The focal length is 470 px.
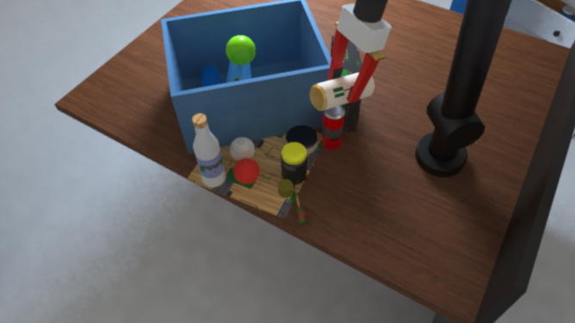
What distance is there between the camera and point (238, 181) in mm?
1186

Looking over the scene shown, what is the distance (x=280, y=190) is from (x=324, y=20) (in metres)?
0.725

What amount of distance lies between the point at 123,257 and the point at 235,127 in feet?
3.797

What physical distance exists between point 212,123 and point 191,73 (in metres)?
0.300

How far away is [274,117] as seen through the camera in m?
1.231

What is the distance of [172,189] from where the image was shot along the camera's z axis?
2292mm

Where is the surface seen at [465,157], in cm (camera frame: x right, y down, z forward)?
(45.9, -1.1, 119.9)

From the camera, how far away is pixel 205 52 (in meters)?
1.369

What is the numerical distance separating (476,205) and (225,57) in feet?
2.684

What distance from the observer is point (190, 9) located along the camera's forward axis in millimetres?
1646

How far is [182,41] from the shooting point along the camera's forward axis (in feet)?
4.333

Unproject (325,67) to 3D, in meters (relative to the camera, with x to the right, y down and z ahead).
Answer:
(0.092, -0.232, 1.139)

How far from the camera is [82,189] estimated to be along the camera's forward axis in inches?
90.62

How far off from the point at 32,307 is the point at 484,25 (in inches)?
78.38

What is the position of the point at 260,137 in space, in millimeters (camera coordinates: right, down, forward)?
(-75, -67, 1283)

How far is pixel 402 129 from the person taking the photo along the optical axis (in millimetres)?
1303

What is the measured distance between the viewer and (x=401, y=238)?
1.105 metres

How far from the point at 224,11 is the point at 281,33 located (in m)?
0.187
